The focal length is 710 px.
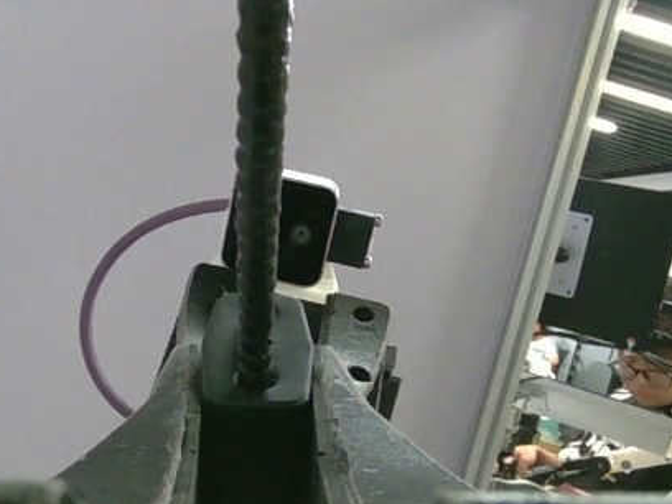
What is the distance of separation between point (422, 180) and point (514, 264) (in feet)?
0.475

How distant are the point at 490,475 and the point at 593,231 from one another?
34.8 cm

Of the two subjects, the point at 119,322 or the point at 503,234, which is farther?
the point at 503,234

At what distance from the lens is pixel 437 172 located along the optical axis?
0.810 m

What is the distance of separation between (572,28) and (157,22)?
0.461 m

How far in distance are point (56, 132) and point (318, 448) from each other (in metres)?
0.731

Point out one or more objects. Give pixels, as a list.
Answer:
- ribbed cable (264,76)

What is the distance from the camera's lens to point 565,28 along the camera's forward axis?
0.823m

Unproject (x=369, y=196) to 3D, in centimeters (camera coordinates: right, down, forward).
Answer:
(3.5, -6.1, 79.9)

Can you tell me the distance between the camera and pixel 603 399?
106.1cm

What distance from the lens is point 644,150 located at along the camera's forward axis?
17.596 feet

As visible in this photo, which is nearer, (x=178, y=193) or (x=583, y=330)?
(x=178, y=193)

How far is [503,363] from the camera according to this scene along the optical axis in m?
0.821

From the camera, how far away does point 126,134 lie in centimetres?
76.0

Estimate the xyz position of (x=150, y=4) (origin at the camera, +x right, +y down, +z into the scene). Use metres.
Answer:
(-0.201, -0.267, 0.755)

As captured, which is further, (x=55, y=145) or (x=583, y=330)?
(x=583, y=330)

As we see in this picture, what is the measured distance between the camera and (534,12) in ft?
2.678

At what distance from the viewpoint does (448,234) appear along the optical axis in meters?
0.817
